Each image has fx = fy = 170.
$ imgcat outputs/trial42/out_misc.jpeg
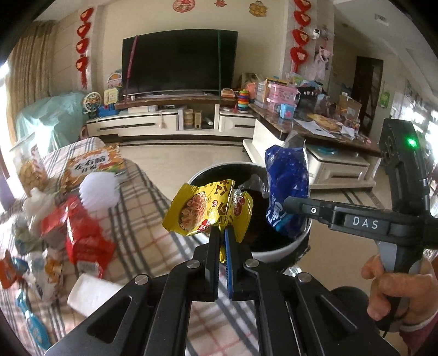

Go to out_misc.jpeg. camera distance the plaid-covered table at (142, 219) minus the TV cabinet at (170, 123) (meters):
-1.29
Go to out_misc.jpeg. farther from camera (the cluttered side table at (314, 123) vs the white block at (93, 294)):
cluttered side table
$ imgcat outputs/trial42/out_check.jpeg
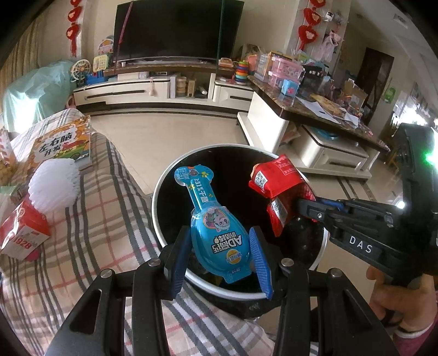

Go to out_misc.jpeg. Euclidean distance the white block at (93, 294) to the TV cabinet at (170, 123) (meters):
1.57
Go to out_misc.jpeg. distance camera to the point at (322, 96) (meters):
1.08
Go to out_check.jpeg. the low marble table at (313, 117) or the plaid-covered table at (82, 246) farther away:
low marble table
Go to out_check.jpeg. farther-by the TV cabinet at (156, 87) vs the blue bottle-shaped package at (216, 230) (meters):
1.11
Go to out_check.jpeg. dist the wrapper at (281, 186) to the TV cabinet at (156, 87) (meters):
1.52
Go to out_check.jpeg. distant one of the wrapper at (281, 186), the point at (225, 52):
point at (225, 52)
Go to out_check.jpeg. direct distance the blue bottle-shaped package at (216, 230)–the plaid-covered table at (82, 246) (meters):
0.14
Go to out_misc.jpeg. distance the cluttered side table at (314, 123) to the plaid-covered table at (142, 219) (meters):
1.08
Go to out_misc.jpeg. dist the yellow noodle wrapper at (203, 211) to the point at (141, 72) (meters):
1.77
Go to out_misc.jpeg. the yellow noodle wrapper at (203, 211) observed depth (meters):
0.12
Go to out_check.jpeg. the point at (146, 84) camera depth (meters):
1.17
